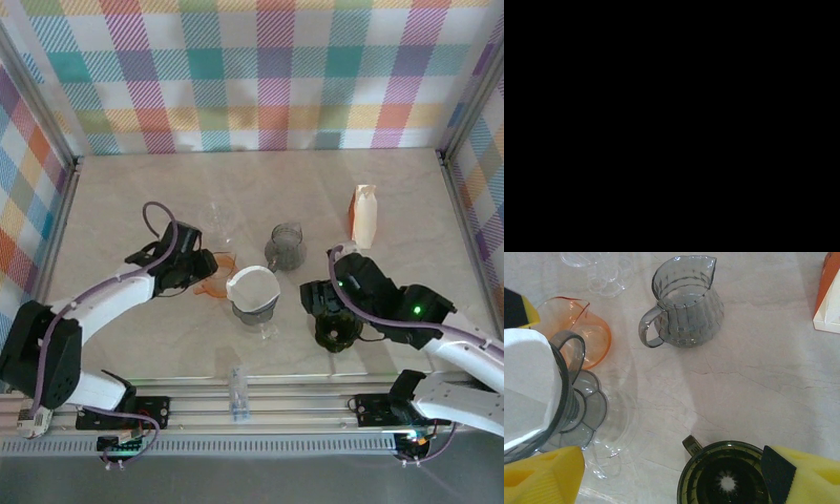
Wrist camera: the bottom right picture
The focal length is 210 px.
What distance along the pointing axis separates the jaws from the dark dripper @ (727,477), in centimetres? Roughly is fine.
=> 11 cm.
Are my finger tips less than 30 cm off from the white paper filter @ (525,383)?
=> Yep.
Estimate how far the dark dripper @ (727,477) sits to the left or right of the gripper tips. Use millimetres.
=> 72 mm right.
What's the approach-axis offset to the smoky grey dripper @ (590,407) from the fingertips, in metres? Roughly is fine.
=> 0.12 m.
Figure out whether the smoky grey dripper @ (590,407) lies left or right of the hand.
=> Left.
